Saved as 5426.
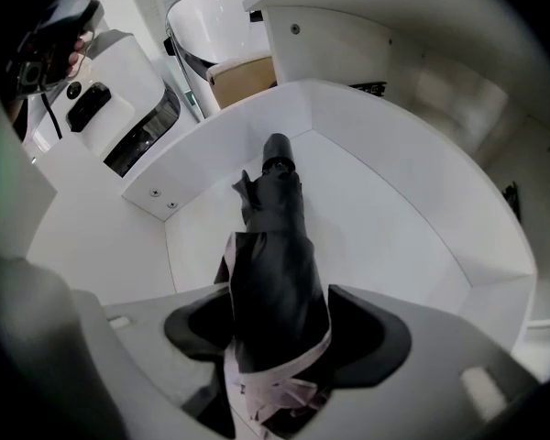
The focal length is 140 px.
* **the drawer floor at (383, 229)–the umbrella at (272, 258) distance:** 0.121 meters.
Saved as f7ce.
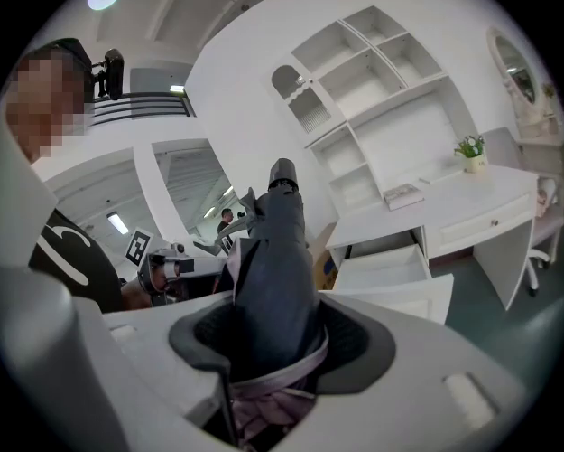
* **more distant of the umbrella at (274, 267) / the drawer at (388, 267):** The drawer.
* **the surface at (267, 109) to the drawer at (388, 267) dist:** 1.524 meters.
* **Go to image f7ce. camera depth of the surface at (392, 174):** 0.788 meters.
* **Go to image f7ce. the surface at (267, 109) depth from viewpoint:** 1.052 meters.
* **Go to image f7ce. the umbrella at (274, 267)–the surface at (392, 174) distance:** 1.127 meters.
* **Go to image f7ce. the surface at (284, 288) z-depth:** 0.083 meters.
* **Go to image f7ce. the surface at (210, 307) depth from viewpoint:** 0.071 meters.
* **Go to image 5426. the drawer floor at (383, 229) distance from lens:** 0.121 meters.
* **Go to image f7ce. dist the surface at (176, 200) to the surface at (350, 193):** 4.028 meters.
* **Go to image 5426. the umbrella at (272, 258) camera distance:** 0.083 meters.
